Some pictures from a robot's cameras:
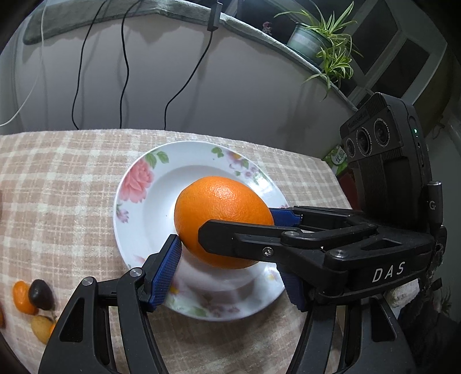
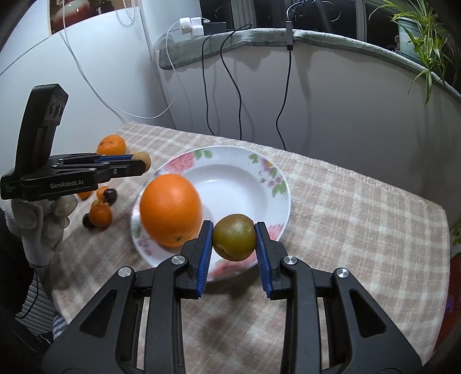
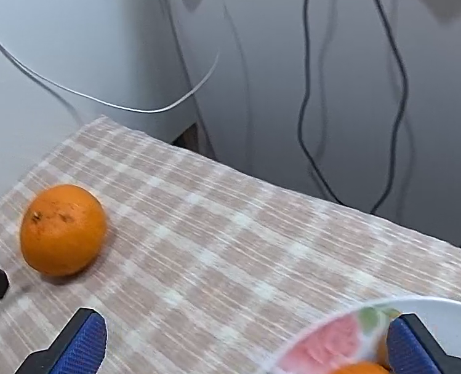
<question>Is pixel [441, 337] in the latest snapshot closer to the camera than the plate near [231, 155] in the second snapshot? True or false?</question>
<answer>True</answer>
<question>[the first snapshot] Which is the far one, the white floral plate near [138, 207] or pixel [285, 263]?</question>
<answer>The white floral plate near [138, 207]</answer>
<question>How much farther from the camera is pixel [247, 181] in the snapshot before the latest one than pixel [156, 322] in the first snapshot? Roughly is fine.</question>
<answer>11 cm</answer>
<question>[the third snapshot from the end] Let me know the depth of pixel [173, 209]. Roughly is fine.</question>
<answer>16 cm</answer>
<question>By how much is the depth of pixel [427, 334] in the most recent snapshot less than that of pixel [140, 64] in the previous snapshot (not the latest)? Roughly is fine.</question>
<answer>34 cm</answer>
